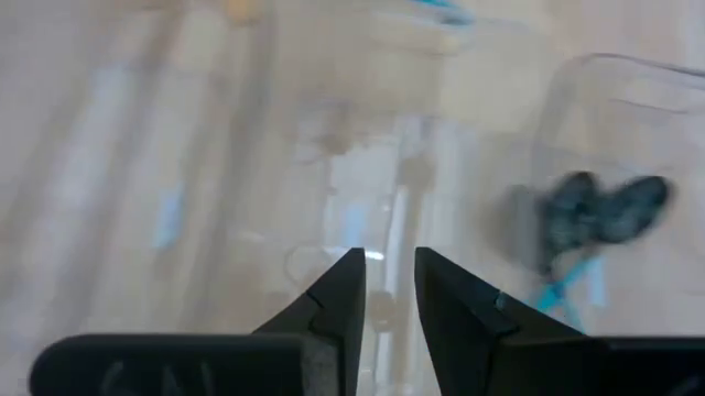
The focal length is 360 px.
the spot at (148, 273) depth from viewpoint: 25.2 cm
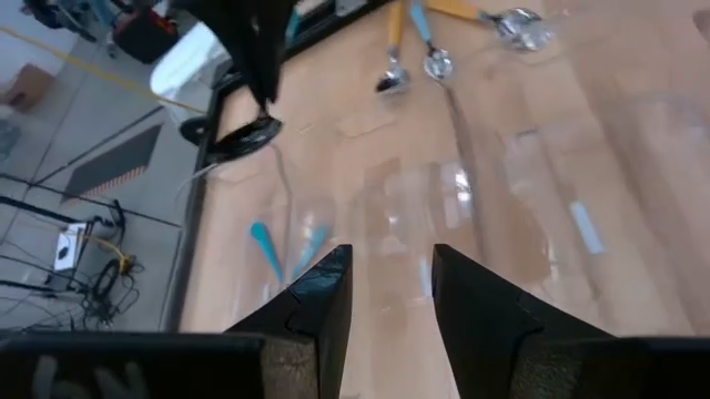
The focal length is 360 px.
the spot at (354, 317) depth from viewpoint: 36.1 cm
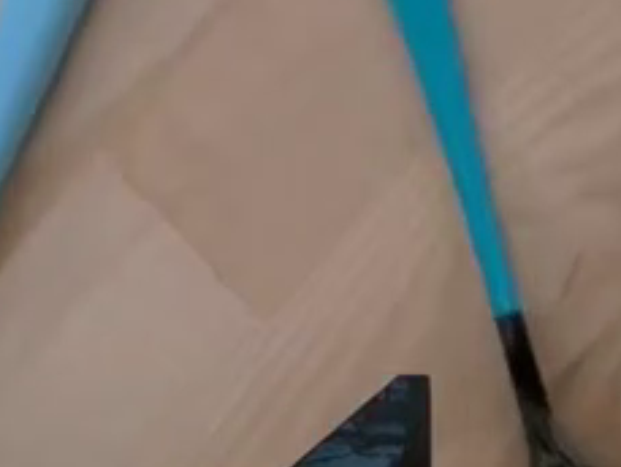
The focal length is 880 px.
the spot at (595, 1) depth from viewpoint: 15.9 cm
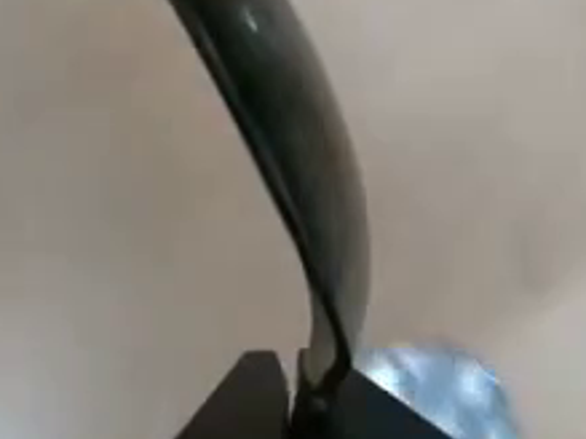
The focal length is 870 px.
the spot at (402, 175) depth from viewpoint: 13.1 cm
